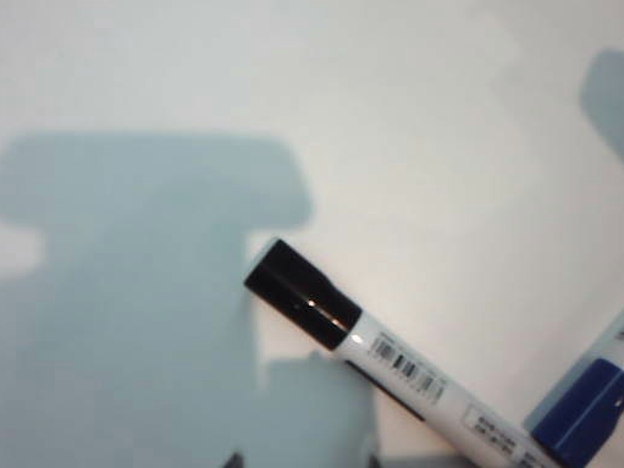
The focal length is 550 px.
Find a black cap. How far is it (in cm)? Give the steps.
Location: (283, 277)
Opposite edges: (260, 260), (349, 331)
Apparent span = sqrt((349 - 260)^2 + (331 - 260)^2) = 114 px
Actual span: about 3.1 cm
Distance from the camera = focal length * actual span / apparent span = 550 * 3.1 / 114 = 15.0 cm
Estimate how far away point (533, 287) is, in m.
0.171
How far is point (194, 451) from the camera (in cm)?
15.6
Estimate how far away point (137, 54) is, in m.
0.156
